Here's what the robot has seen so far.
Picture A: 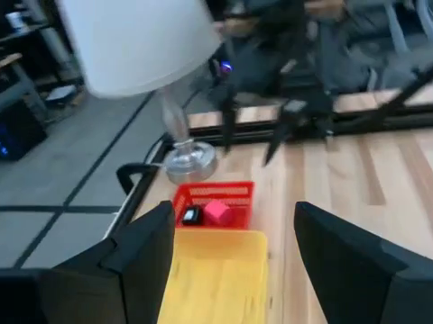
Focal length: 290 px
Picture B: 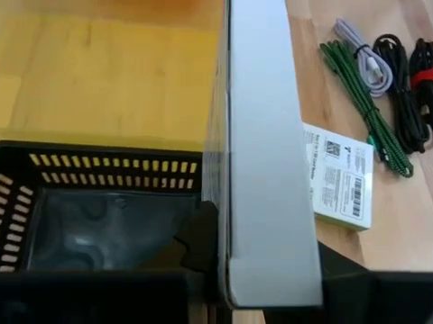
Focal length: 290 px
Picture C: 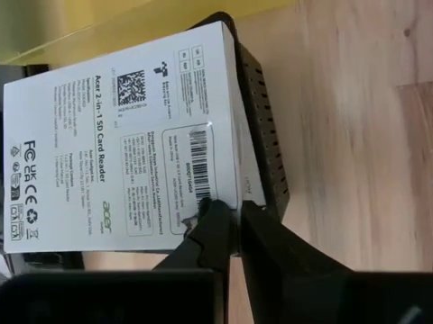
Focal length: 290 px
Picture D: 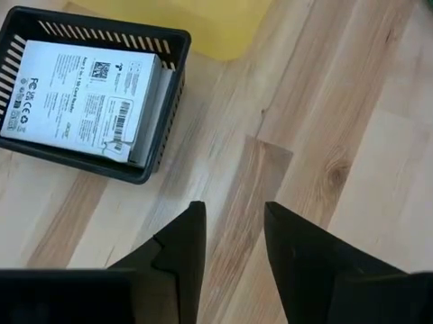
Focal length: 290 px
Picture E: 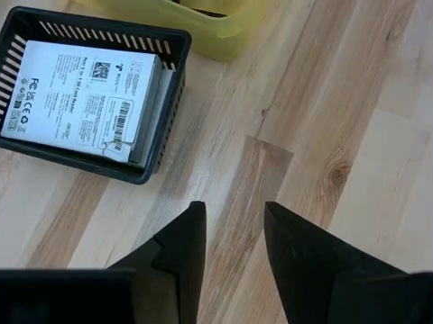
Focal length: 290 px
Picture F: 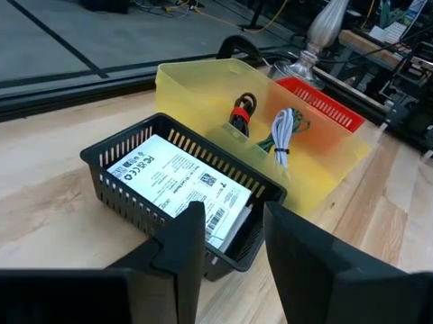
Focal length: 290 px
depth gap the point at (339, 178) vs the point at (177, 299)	36 cm.
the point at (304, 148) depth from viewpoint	46 cm.
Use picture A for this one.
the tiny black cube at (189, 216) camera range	54 cm.
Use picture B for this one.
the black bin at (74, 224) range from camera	22 cm.
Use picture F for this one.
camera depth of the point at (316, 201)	29 cm.
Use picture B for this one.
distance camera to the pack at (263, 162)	6 cm.
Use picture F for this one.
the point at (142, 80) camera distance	43 cm.
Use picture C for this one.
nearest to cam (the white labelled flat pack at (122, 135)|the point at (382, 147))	The white labelled flat pack at (122, 135).
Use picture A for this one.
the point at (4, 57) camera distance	317 cm.
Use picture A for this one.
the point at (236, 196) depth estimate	56 cm.
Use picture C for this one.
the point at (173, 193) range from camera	11 cm.
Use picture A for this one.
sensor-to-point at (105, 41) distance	44 cm.
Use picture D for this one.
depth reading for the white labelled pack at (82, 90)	22 cm.
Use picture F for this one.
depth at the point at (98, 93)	38 cm.
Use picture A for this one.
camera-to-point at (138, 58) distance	45 cm.
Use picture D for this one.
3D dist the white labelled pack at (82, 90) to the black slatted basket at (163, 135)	8 cm.
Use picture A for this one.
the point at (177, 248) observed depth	51 cm.
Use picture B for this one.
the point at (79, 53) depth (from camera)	29 cm.
